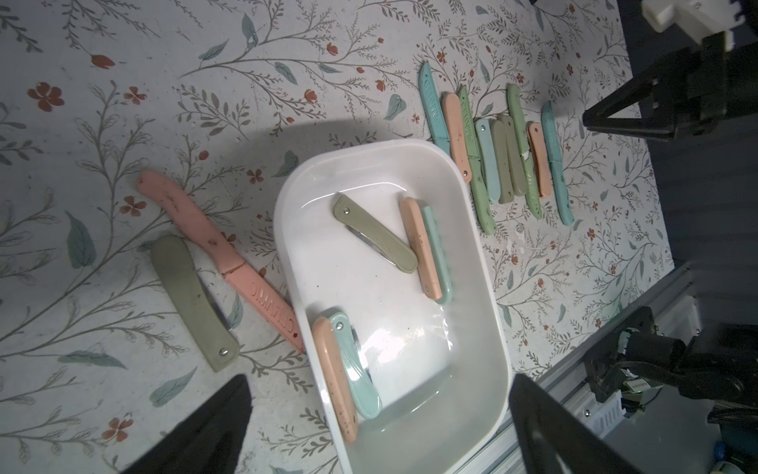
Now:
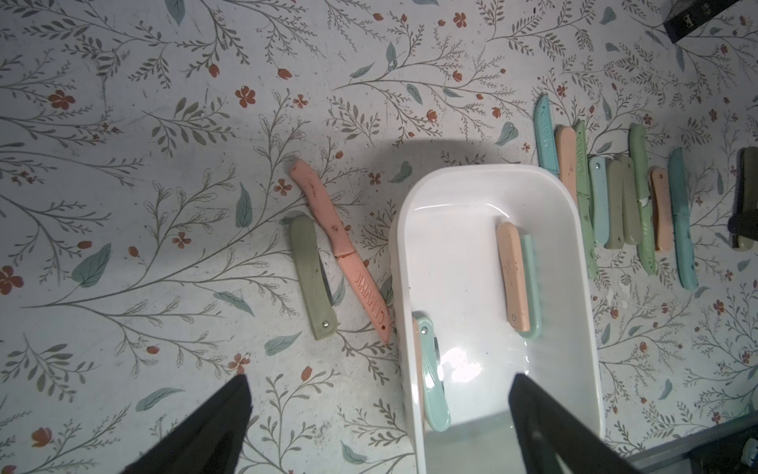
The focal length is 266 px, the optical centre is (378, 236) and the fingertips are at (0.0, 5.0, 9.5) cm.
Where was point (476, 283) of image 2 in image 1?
[387, 264]
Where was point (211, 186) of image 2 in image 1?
[18, 224]
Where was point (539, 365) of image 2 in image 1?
[456, 326]
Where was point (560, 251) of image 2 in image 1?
[455, 217]
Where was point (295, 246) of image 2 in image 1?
[163, 274]
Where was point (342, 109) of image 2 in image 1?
[196, 99]
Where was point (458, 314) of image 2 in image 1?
[374, 299]
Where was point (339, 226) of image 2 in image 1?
[219, 239]
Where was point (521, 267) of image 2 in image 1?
[425, 239]
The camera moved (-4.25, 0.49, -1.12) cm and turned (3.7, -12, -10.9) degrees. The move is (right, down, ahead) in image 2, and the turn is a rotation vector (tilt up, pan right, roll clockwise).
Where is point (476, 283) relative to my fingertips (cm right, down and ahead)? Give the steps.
Match in image 1: (387, 264)
Lens distortion: small
Corrected for the turn = (387, 264) rotated by (-3.7, 12, 10.9) degrees = (437, 289)
Shift in x = 437 - 476 = -39 px
Pixels from centre = 437 - 378 = 59 px
Depth = (focal length * move right - pixels from centre * move ahead) / shift = (266 * (-4.25) - 59 * (-1.12)) / (-39) = (-1130.5 - (-66.08)) / (-39) = -1064.42 / (-39) = 27.3 cm
Right of the camera: about 10.0 cm
Down from the camera: about 4.6 cm
Offset = (right, down, depth) - fingertips = (10.0, 4.6, 27.3) - (0.0, 5.0, 9.5) = (10.0, -0.4, 17.8) cm
Is that point where the fingertips would close? no
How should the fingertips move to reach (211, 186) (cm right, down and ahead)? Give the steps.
Match in image 1: (18, 224)
Lens distortion: small
Corrected for the turn = (18, 224) rotated by (-3.7, 12, 10.9) degrees = (149, 193)
Shift in x = 149 - 211 = -62 px
Pixels from centre = 149 - 378 = -229 px
Depth = (focal length * move right - pixels from centre * move ahead) / shift = (266 * (-4.25) - (-229) * (-1.12)) / (-62) = (-1130.5 - 256.48) / (-62) = -1386.98 / (-62) = 22.4 cm
Right of the camera: about -14.2 cm
Down from the camera: about -3.9 cm
Offset = (right, down, depth) - fingertips = (-14.2, -3.9, 22.4) - (0.0, 5.0, 9.5) = (-14.2, -8.9, 12.9) cm
Is that point where the fingertips would close? no
